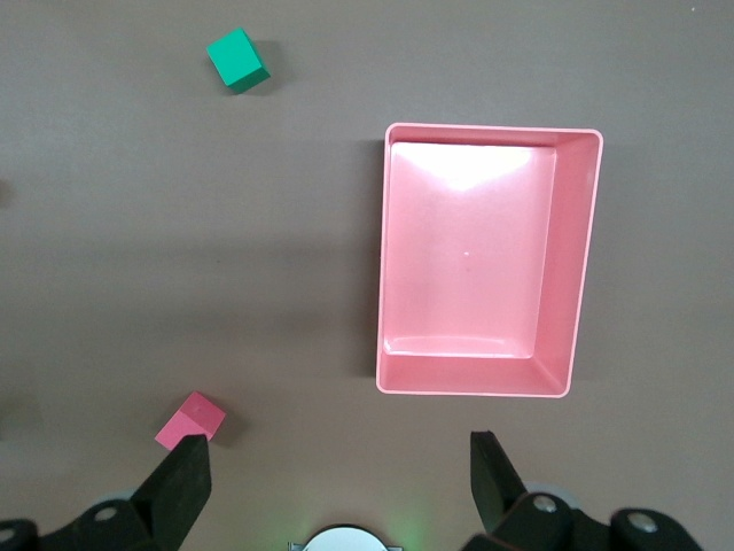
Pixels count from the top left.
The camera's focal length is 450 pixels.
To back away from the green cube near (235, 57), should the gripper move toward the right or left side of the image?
Right.
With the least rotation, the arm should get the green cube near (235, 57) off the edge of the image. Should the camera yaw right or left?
Right.
